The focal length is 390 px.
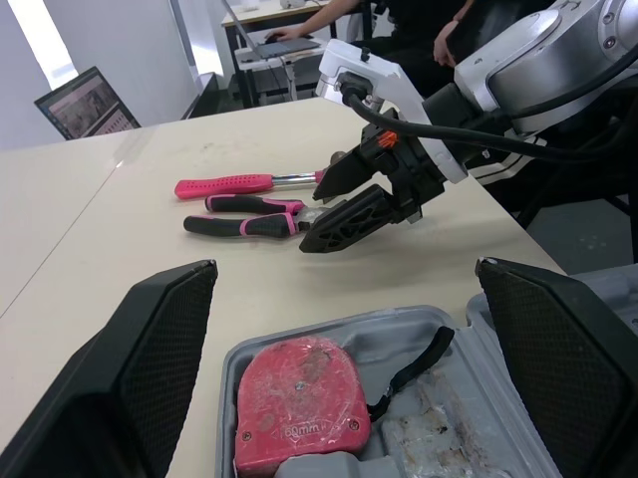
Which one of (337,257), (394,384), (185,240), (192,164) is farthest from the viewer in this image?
(192,164)

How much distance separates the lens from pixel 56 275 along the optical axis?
323 mm

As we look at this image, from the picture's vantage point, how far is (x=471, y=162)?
302 millimetres

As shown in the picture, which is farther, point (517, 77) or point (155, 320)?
point (517, 77)

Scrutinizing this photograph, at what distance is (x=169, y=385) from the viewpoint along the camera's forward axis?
0.239 feet

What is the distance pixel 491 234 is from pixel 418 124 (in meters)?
0.133

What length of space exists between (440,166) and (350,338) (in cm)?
11.6

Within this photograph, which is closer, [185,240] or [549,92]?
[549,92]

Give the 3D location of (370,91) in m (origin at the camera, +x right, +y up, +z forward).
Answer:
(0.031, 0.088, 0.231)

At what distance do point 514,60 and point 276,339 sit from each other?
202mm

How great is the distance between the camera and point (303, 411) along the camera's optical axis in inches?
7.05

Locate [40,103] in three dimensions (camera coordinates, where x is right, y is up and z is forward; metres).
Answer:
(-0.587, 0.294, 0.828)

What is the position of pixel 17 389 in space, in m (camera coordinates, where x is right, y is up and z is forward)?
(-0.176, -0.088, 0.231)

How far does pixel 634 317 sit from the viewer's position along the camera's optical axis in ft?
0.666

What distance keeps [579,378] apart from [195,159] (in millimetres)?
480

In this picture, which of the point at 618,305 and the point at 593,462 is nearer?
the point at 593,462

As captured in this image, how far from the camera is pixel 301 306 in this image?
9.89 inches

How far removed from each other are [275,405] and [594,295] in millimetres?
148

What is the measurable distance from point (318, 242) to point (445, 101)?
122 mm

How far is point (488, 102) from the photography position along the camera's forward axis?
0.224 meters

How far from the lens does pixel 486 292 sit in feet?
0.317

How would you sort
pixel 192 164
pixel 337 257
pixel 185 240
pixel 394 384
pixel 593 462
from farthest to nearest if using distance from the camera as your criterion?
pixel 192 164
pixel 185 240
pixel 337 257
pixel 394 384
pixel 593 462

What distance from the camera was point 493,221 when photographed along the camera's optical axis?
0.299m
